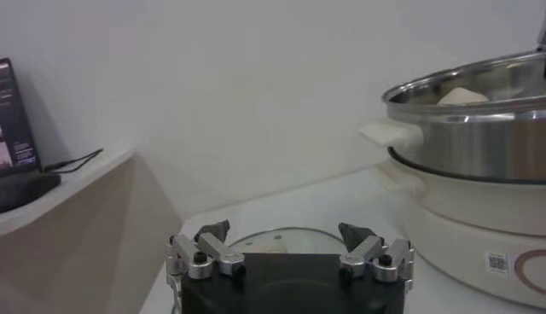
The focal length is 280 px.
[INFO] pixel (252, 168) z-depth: 678 mm
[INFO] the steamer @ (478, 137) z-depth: 247 mm
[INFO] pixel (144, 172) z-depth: 671 mm
